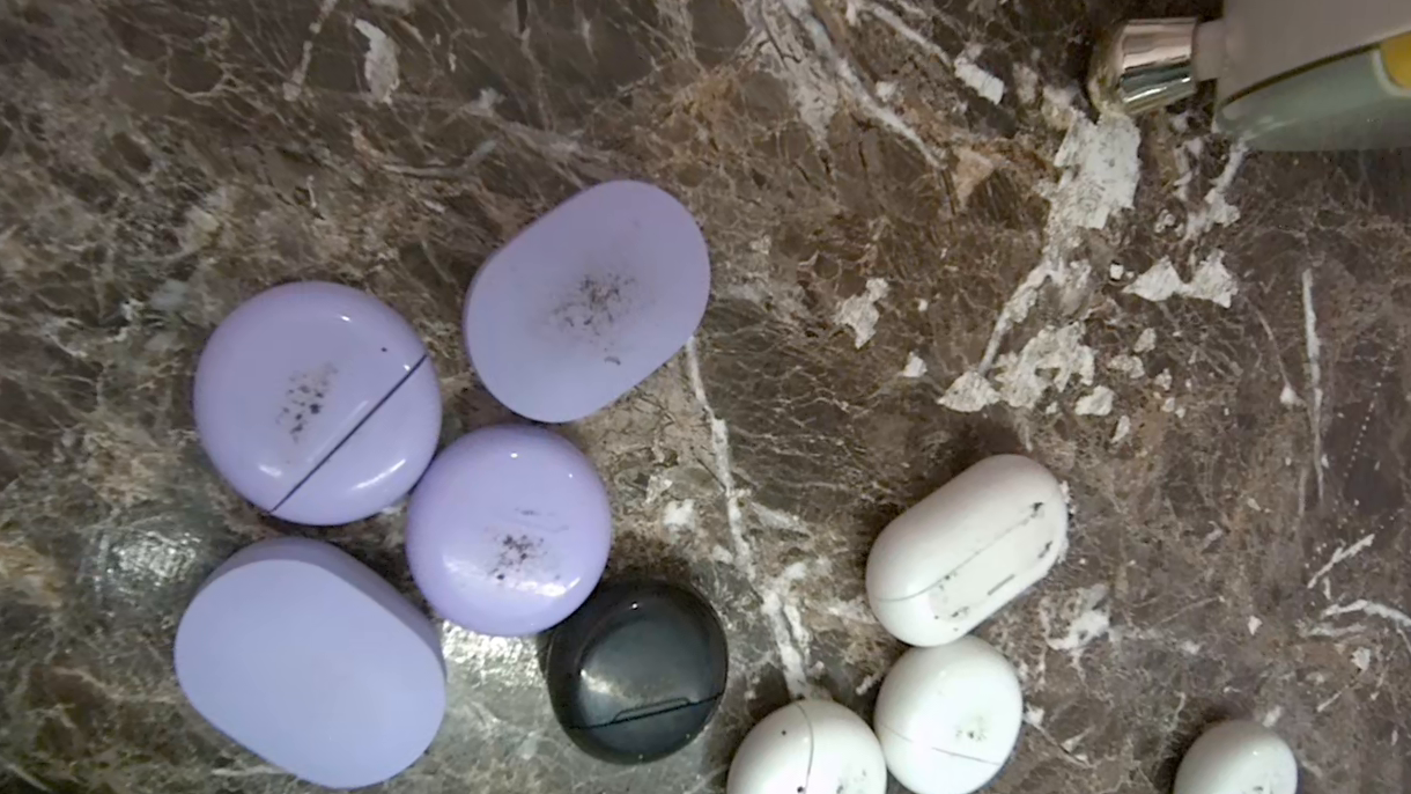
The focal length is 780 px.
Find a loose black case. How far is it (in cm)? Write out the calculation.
Location: (637, 670)
Opposite edges: (566, 734), (711, 606)
Size in pixels = √((711 − 566)² + (734 − 606)²) = 193 px
True size ≈ 4.8 cm
Distance from the camera = focal length × true size ÷ size in pixels = 780 × 4.8 ÷ 193 = 19.4 cm
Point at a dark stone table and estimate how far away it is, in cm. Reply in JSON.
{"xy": [929, 7], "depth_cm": 21.1}
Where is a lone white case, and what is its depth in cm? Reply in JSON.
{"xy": [1235, 788], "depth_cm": 28.8}
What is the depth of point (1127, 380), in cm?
25.8
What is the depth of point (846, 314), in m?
0.221
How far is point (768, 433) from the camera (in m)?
0.221
